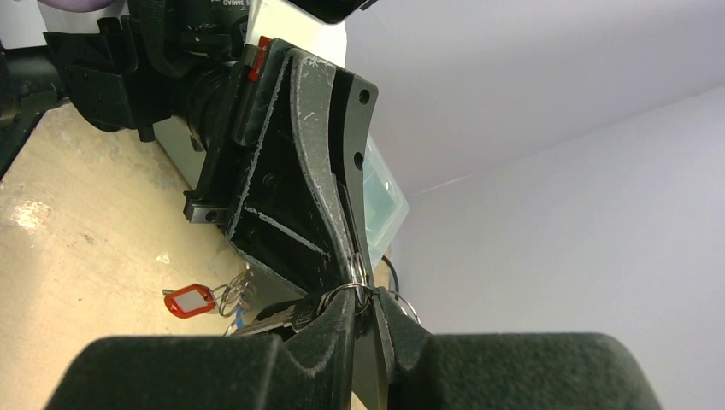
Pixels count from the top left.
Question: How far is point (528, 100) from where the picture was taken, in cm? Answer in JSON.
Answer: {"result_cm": 73.3}

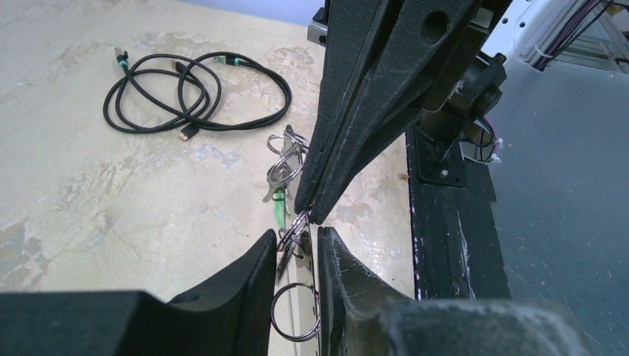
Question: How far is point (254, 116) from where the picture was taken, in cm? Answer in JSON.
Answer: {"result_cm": 47.1}

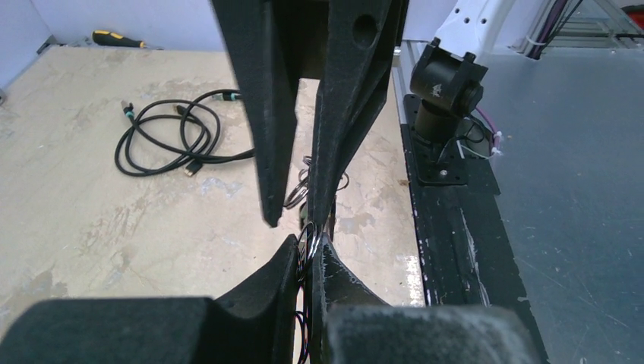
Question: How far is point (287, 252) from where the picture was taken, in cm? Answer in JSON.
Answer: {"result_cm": 11.8}

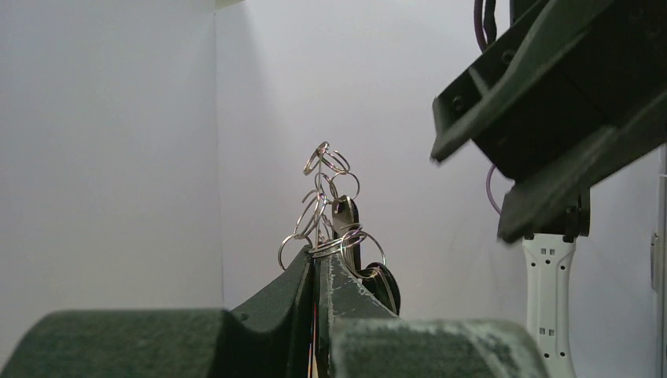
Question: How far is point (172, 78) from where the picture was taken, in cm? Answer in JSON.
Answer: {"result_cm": 83.8}

